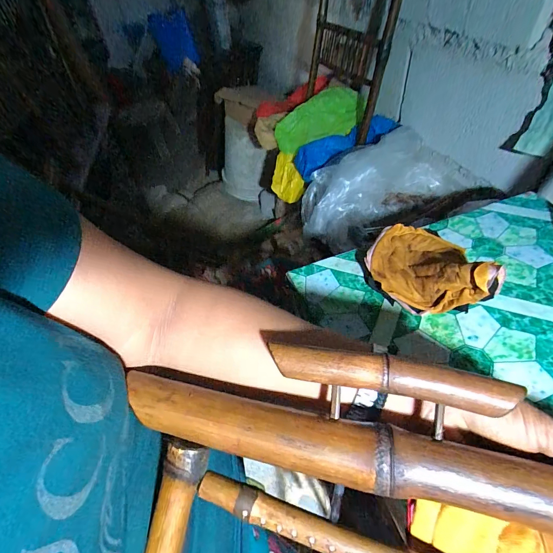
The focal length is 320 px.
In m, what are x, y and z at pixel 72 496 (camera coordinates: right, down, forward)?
(-0.103, 0.111, 0.158)

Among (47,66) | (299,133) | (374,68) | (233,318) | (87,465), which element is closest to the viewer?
(87,465)

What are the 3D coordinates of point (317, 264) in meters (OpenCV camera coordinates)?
(0.056, -0.016, 0.433)

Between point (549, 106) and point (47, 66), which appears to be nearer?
point (549, 106)

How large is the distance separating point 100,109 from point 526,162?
162.6 cm

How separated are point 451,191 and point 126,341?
2.370 ft

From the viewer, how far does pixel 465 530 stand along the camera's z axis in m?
0.200

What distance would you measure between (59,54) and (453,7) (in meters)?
1.406

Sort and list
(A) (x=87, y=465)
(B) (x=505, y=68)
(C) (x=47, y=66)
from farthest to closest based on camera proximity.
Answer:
(C) (x=47, y=66)
(B) (x=505, y=68)
(A) (x=87, y=465)

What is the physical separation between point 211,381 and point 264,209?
1.109 m

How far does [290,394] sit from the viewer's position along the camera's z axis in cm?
24.1

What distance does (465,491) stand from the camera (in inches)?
7.13

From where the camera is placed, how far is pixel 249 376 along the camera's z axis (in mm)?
247

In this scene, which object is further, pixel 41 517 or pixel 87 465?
pixel 87 465

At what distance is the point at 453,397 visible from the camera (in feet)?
0.651

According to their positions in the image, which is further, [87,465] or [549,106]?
[549,106]

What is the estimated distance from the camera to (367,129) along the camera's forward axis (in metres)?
0.814

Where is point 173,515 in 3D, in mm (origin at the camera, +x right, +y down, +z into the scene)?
(-69, 160, 210)

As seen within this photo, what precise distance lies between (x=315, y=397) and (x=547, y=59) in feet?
2.055

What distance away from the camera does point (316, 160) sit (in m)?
0.768

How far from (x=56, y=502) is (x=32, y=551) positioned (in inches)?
0.70

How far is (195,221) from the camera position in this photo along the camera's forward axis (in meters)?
1.619

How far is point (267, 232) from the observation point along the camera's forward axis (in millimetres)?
1166
